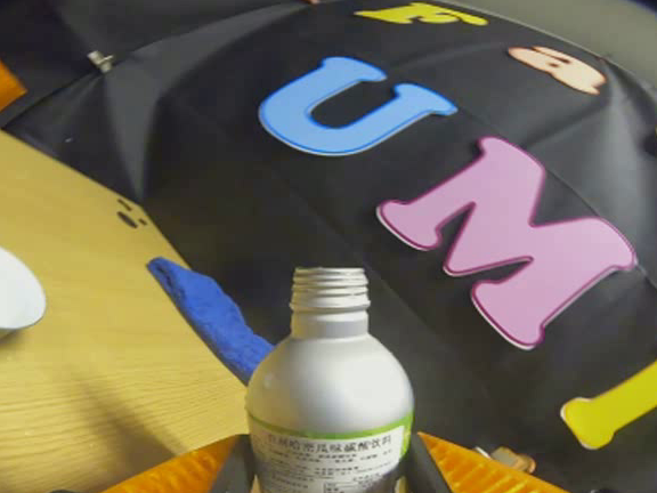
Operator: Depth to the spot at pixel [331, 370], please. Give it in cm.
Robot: About 10.9 cm
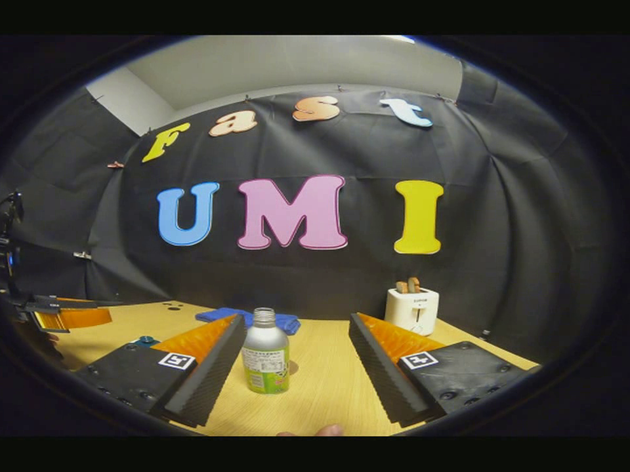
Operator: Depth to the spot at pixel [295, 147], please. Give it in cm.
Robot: About 83.7 cm
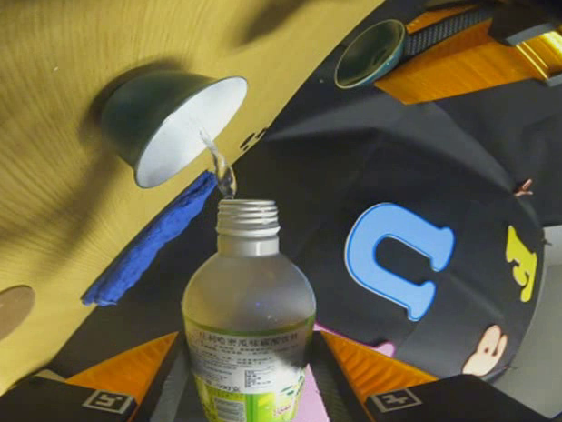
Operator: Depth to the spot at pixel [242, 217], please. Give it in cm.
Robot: About 12.0 cm
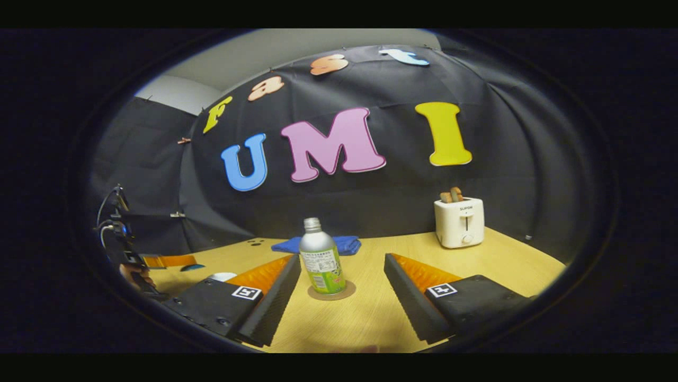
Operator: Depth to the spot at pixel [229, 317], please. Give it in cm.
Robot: About 4.9 cm
